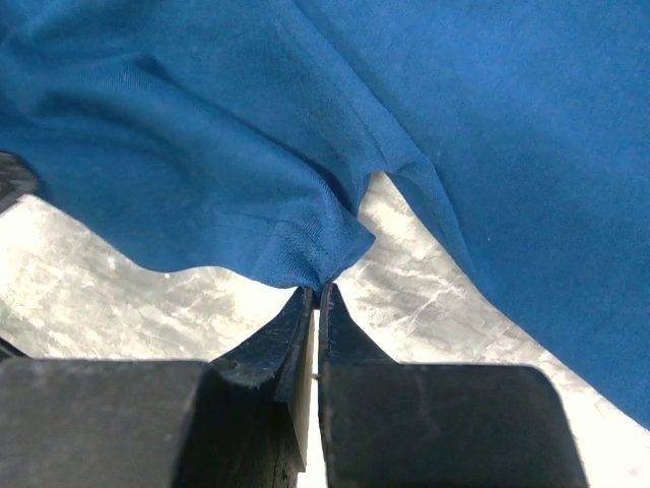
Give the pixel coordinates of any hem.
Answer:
(305, 254)
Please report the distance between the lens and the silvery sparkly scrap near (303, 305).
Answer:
can't see any silvery sparkly scrap
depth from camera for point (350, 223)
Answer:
about 15.4cm
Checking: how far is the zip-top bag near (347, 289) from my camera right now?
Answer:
zip-top bag not visible
